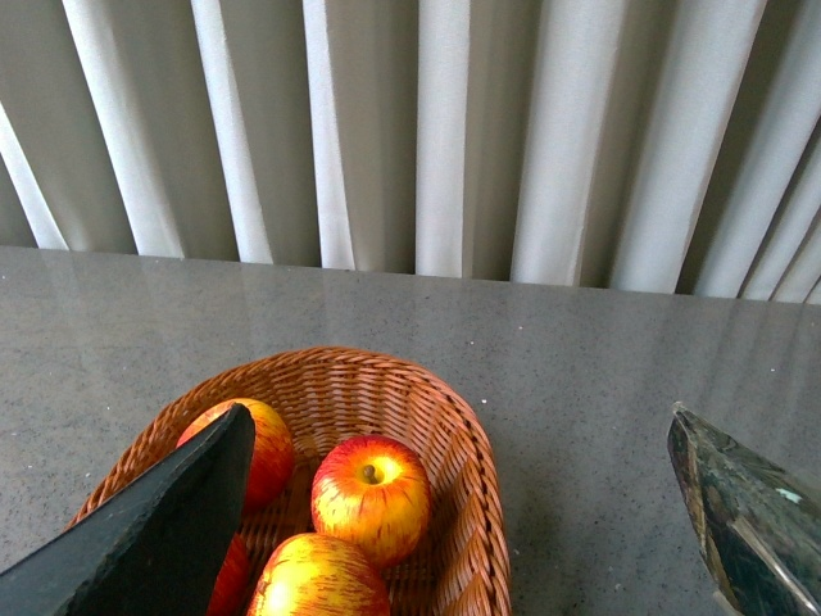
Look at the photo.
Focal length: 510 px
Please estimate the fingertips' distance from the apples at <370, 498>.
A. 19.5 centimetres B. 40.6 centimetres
A

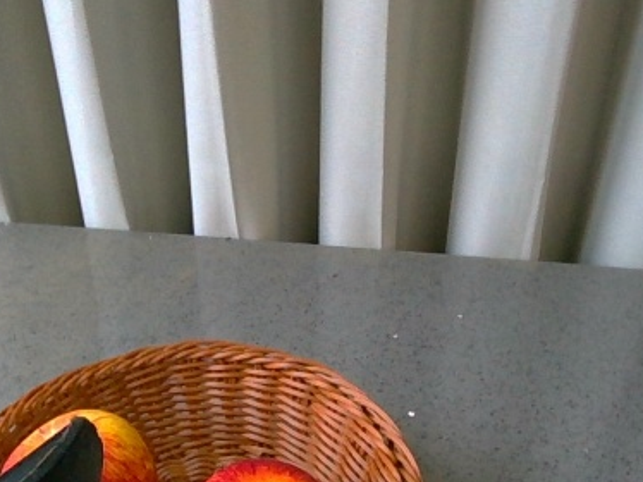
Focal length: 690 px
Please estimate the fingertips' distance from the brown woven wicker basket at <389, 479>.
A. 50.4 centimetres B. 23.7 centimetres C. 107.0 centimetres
B

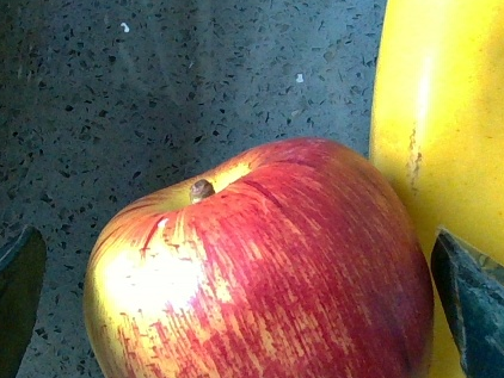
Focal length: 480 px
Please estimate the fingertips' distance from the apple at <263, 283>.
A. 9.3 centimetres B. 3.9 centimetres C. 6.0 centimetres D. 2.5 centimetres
D

